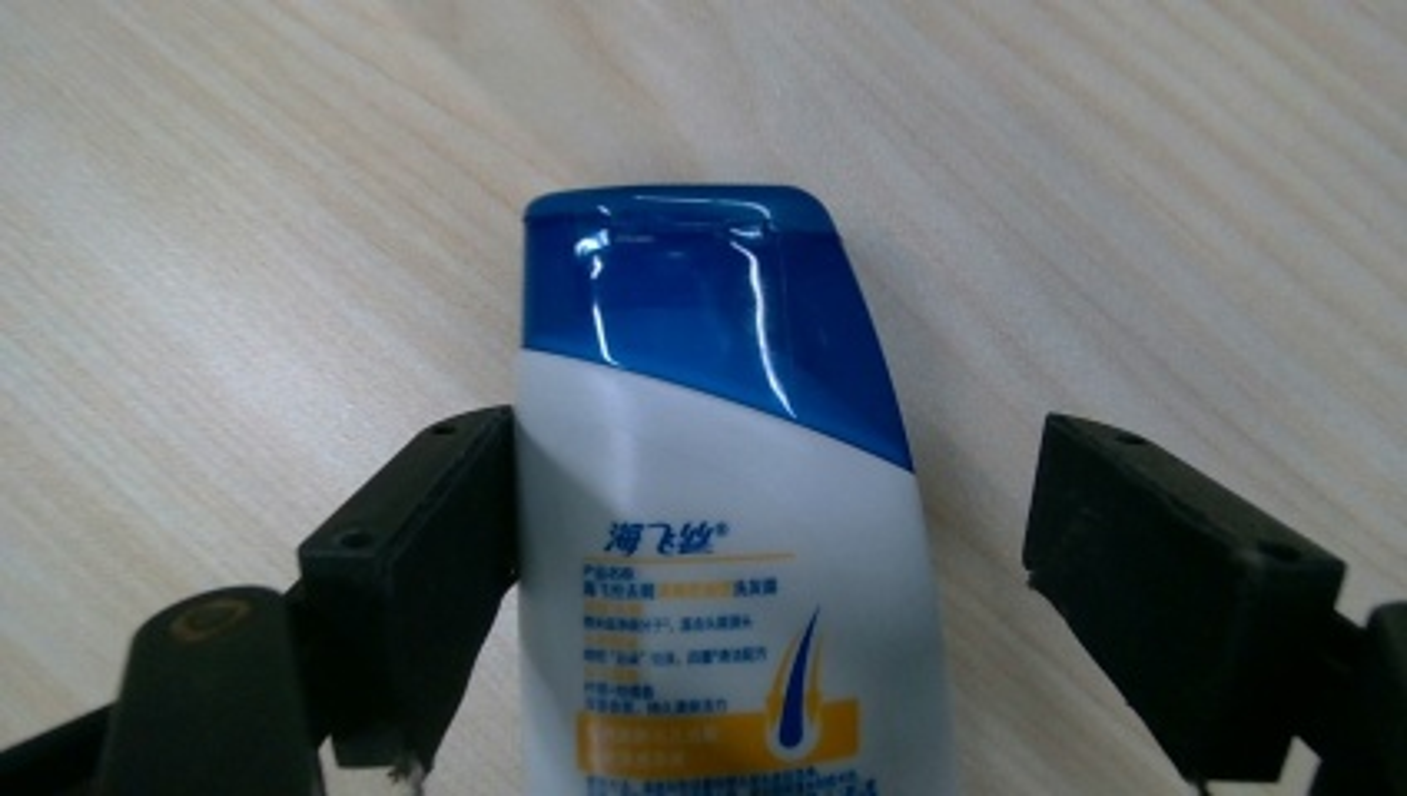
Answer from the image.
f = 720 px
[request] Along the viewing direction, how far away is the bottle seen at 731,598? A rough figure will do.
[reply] The bottle seen at 731,598 appears at a camera distance of 9 centimeters.
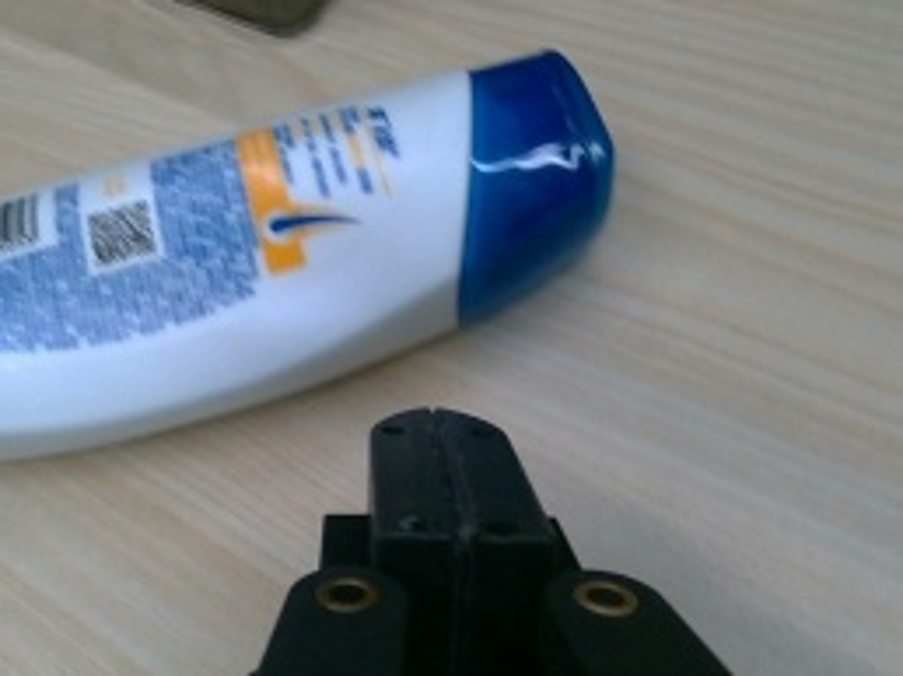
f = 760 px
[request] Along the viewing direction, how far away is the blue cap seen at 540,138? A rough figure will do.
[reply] The blue cap seen at 540,138 appears at a camera distance of 14 centimeters.
